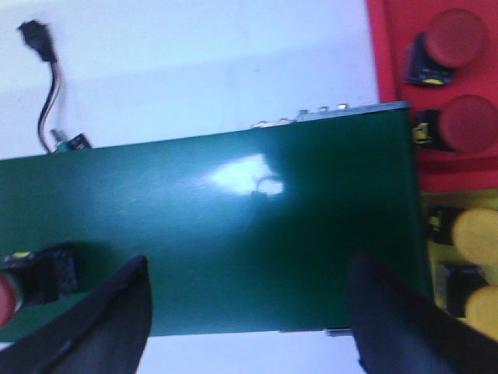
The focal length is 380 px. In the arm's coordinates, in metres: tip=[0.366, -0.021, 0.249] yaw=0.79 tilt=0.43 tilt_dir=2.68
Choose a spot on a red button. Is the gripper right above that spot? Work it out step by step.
Red button: pixel (457, 33)
Where the gripper would land: (286, 232)
Error right in the image ≈ 0.115 m
Error up in the image ≈ 0.130 m
Image right, in the arm's axes = (cos(yaw), sin(yaw)) = (cos(0.79), sin(0.79)) = (0.704, 0.710)
Image up, in the arm's axes = (-sin(yaw), cos(yaw)) = (-0.710, 0.704)
Move = error right × image right + error up × image up = 0.115 × (0.704, 0.710) + 0.130 × (-0.710, 0.704) = (-0.011, 0.173) m
Target = tip + move = (0.366, -0.021) + (-0.011, 0.173) = (0.355, 0.152) m
Length of the move = √((-0.011)² + 0.173²) = 0.173 m
Lined up (within 0.02 m)? 0.173 ≥ 0.02, so no
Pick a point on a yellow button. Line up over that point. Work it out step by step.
Yellow button: pixel (475, 233)
Where the gripper would land: (286, 232)
Error right in the image ≈ 0.123 m
Error up in the image ≈ -0.001 m
Image right, in the arm's axes = (cos(yaw), sin(yaw)) = (cos(0.79), sin(0.79)) = (0.704, 0.710)
Image up, in the arm's axes = (-sin(yaw), cos(yaw)) = (-0.710, 0.704)
Move = error right × image right + error up × image up = 0.123 × (0.704, 0.710) + (-0.001) × (-0.710, 0.704) = (0.087, 0.087) m
Target = tip + move = (0.366, -0.021) + (0.087, 0.087) = (0.453, 0.066) m
Length of the move = √(0.087² + 0.087²) = 0.123 m
Already lined up (within 0.02 m)? 0.123 ≥ 0.02, so no
